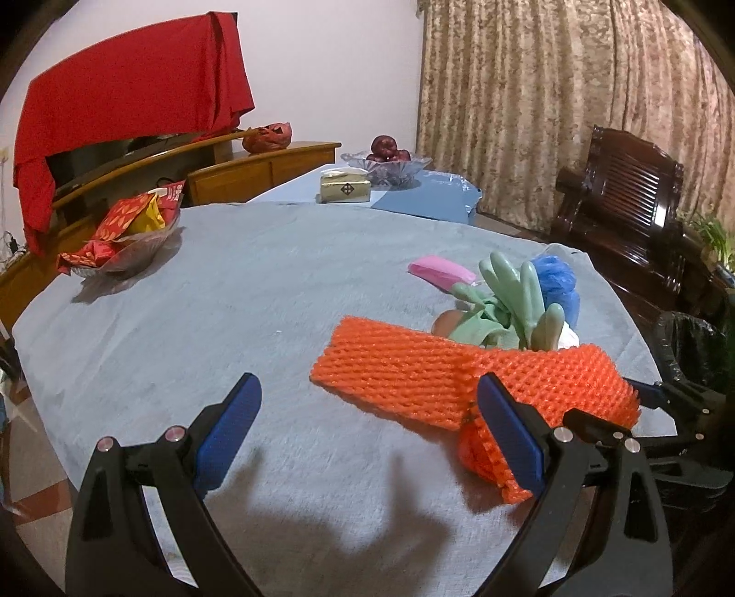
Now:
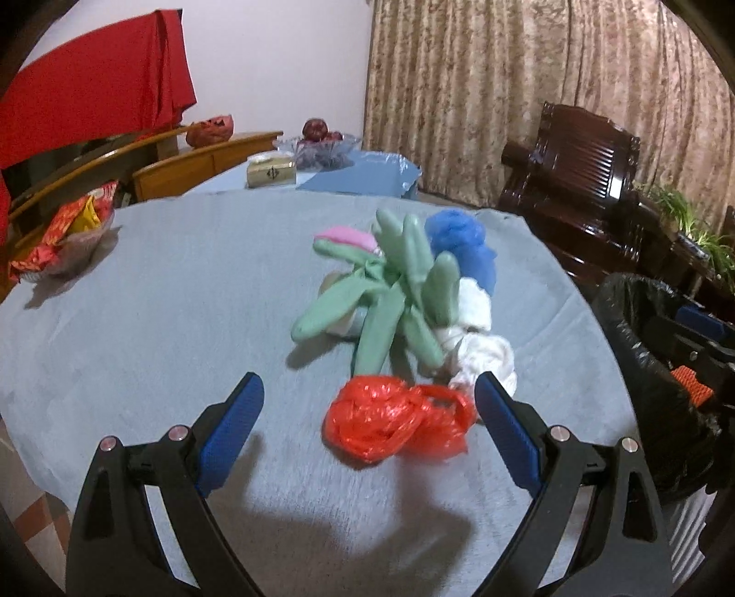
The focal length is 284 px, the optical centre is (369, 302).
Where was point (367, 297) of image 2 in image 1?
[489, 337]
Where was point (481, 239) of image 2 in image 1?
[573, 284]
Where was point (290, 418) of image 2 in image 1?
[416, 447]
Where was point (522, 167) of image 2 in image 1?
[574, 193]
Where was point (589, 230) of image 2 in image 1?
[634, 259]
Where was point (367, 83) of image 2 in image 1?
[420, 98]
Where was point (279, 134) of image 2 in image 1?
[337, 146]
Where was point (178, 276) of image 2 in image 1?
[265, 291]
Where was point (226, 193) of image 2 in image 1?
[299, 205]
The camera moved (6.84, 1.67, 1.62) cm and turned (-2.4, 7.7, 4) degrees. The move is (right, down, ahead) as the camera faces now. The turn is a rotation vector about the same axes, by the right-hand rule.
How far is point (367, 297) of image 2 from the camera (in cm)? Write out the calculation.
Match in image 1: (489, 337)
Lens distortion: too large to triangulate
Estimated depth: about 20.7 cm
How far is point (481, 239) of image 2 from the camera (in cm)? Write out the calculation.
Match in image 1: (573, 284)
Lens distortion: too large to triangulate
Estimated depth: about 24.1 cm
